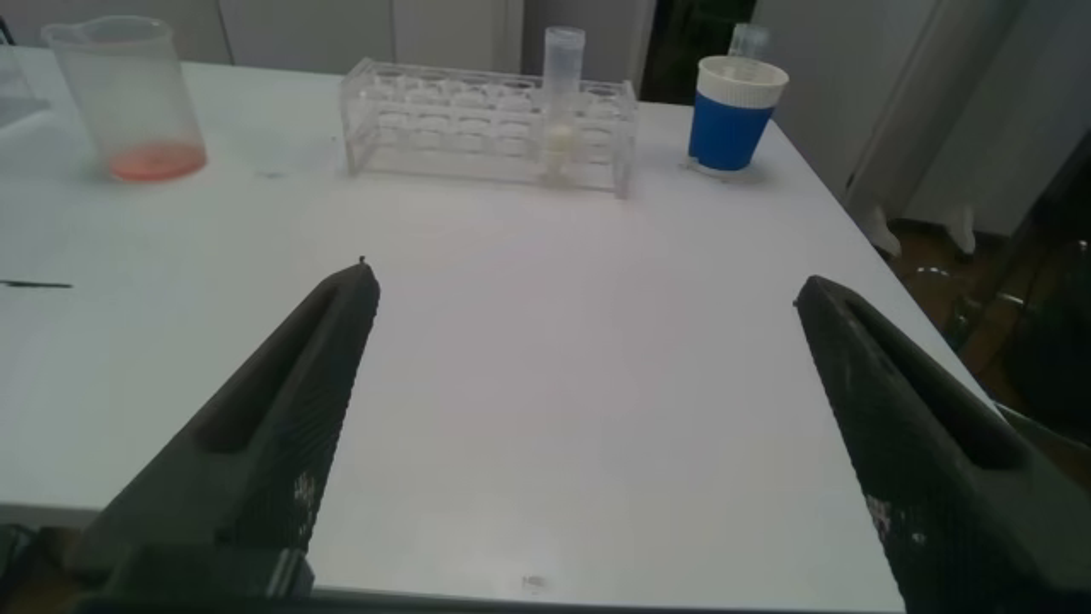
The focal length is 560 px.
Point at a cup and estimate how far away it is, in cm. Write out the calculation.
Location: (740, 82)
Endpoints: (731, 171), (745, 58)
Size in pixels = sqrt((745 - 731)**2 + (171 - 58)**2) = 114 px
Physical size ~ 9.9 cm
Distance from the camera = focal length * physical size / size in pixels = 560 * 9.9 / 114 = 48.6 cm
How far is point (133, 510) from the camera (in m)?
0.065
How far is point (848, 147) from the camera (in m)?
1.513
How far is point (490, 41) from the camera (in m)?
1.032
